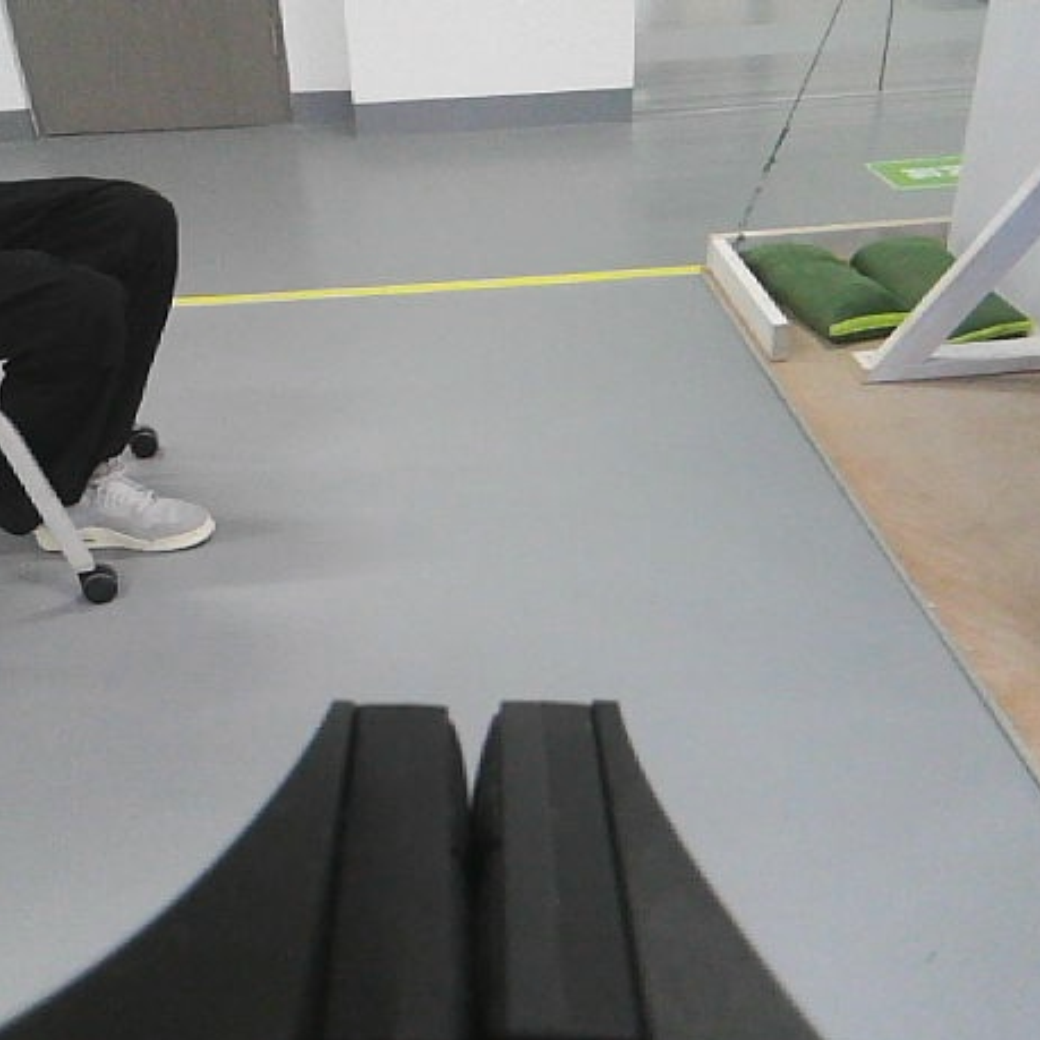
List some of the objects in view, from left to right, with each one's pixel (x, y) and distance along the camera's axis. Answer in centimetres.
white sneaker: [114, 510]; 177.7 cm
green sandbag: [814, 284]; 235.2 cm
green sandbag: [909, 266]; 241.0 cm

